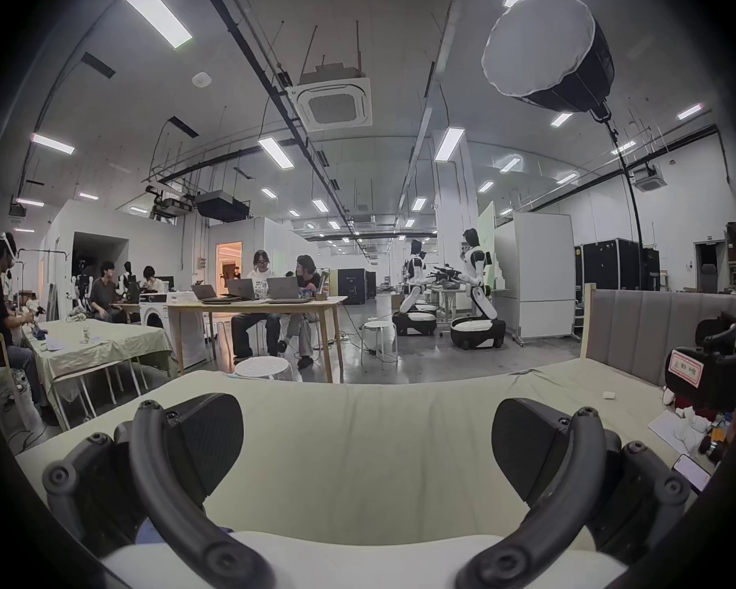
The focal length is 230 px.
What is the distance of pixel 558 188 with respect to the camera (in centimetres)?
525.8

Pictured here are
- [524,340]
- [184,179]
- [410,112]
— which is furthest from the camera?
[184,179]

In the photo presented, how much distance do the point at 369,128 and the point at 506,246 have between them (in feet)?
15.147

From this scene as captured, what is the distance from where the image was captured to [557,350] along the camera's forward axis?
6.867ft

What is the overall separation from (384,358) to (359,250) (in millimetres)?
6158

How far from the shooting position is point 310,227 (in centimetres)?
839.5

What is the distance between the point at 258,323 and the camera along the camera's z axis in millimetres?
2633

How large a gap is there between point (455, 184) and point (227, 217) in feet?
22.242

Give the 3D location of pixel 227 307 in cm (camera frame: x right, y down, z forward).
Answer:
(-112.7, 10.8, 161.5)

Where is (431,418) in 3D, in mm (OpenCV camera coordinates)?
(187, 368, 600)

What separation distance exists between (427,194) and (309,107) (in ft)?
17.228

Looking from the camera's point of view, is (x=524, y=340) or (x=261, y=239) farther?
(x=261, y=239)

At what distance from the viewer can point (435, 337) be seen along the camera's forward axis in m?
3.377

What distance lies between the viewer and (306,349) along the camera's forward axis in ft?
7.740

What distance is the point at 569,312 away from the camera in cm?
237.9

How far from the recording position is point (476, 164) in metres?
5.664

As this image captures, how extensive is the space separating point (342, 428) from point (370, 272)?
24.846 feet

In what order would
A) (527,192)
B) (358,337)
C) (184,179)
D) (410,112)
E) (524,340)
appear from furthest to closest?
1. (527,192)
2. (184,179)
3. (410,112)
4. (358,337)
5. (524,340)

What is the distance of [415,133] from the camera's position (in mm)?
5065

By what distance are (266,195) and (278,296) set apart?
6.976 metres

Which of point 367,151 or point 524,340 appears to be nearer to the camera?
point 524,340

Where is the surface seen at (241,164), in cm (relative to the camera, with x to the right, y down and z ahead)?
(-402.7, -412.2, 579.4)

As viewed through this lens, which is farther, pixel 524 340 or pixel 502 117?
pixel 502 117
